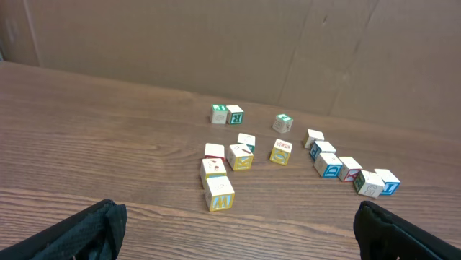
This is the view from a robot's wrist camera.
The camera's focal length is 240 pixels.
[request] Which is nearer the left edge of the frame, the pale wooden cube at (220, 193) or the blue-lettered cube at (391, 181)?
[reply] the pale wooden cube
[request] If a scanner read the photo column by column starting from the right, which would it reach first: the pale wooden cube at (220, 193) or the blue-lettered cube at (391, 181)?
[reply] the blue-lettered cube
